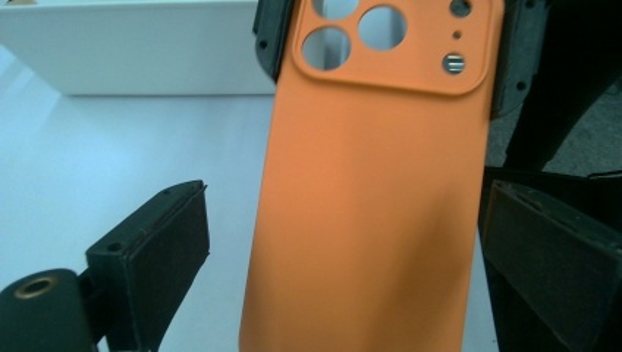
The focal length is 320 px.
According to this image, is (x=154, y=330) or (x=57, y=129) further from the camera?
(x=57, y=129)

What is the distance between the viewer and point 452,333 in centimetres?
9.4

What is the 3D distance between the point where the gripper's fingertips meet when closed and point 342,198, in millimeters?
17

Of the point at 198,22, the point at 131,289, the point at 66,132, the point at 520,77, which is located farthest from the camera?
the point at 66,132

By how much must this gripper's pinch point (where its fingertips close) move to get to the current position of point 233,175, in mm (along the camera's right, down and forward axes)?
(-70, -8, 137)

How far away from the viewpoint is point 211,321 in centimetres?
19.6

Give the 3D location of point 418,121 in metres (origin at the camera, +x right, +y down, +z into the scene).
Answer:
(0.033, -0.017, 0.097)

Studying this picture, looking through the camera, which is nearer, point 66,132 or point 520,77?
point 520,77

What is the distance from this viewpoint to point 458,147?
0.314 feet

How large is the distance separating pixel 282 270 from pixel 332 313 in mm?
20

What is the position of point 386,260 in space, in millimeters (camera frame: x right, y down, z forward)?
(23, 25, 95)

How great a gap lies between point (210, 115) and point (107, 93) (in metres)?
0.11

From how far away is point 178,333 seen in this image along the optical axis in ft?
0.64

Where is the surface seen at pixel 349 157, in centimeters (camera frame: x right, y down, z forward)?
(1.2, -0.6, 9.8)

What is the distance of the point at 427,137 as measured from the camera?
9.7cm

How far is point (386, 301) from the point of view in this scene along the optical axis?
0.311 ft

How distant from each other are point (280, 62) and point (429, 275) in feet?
0.27

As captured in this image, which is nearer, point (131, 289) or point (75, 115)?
point (131, 289)

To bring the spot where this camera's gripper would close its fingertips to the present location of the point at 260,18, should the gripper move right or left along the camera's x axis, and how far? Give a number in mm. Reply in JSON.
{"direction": "left", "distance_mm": 26}

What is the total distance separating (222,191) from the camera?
24.4 cm

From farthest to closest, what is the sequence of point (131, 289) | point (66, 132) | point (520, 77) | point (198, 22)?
point (66, 132) → point (198, 22) → point (520, 77) → point (131, 289)

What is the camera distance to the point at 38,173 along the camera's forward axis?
267 mm

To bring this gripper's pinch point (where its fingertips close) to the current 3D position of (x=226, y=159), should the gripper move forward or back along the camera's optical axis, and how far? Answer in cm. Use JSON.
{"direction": "forward", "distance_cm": 14.6}

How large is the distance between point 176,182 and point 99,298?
0.640ft

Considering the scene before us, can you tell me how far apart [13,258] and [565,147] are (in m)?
1.32

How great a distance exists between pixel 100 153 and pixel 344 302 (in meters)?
0.27

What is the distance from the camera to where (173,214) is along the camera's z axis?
0.09 m
